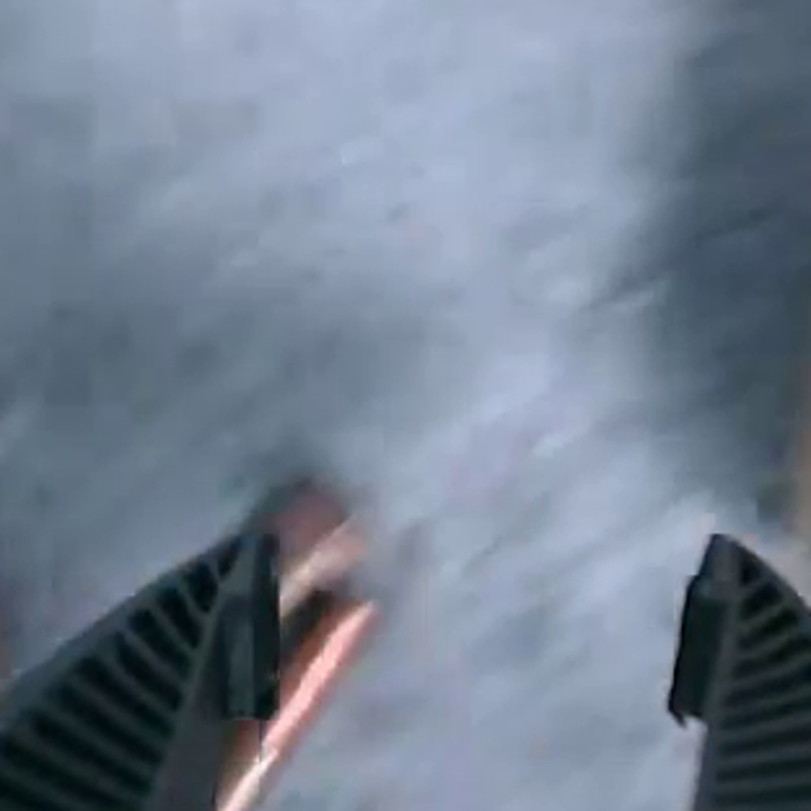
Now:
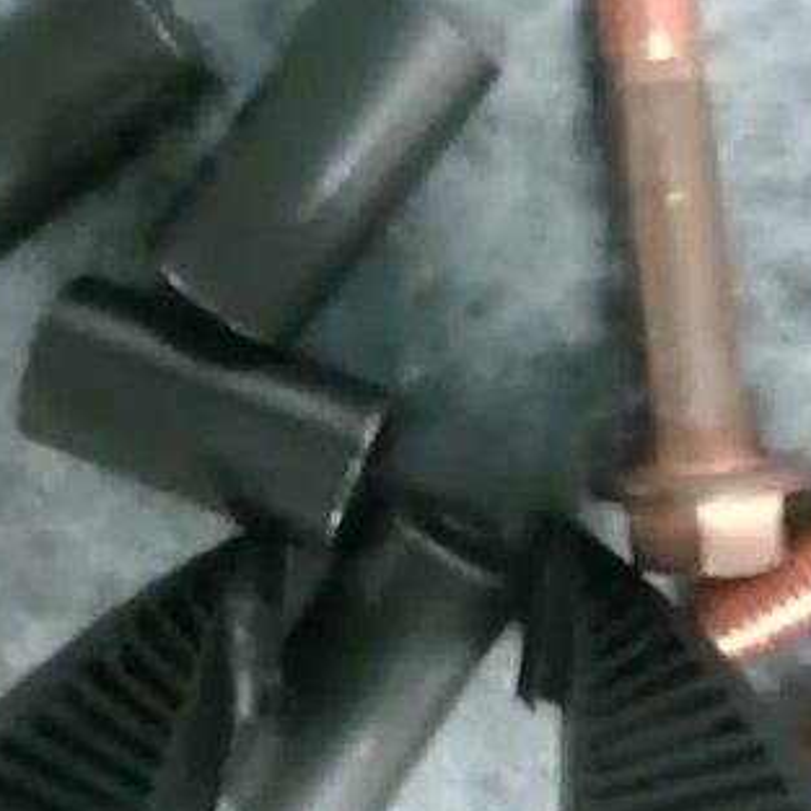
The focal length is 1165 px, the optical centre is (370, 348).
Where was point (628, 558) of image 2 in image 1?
out of view
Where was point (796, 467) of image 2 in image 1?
hidden
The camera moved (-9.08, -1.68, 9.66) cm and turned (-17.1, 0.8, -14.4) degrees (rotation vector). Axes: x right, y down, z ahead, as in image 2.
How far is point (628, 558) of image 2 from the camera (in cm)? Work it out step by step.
Match in image 1: out of view, so can't triangulate
Depth ≈ 10.7 cm
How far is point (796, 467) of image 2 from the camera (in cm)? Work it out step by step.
Match in image 1: hidden, so can't triangulate
Depth ≈ 9.7 cm
